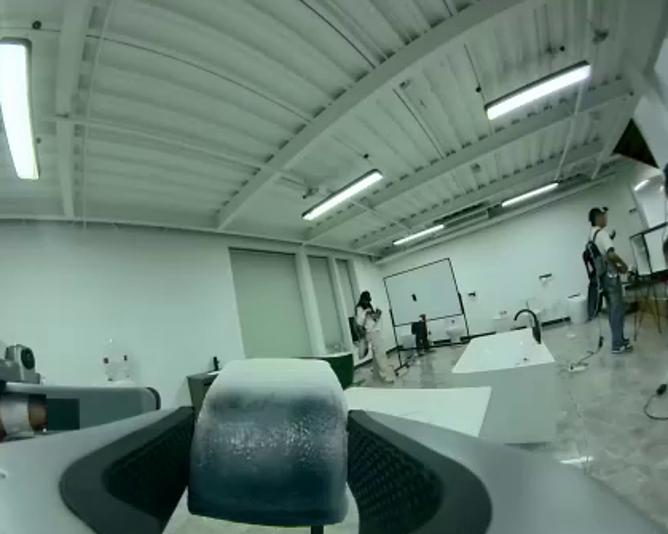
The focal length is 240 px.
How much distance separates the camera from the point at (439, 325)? Its depth is about 5.59 meters.
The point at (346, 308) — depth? The camera is 5.25 meters from the point at (346, 308).
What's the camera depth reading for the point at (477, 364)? Close to 1.74 meters.
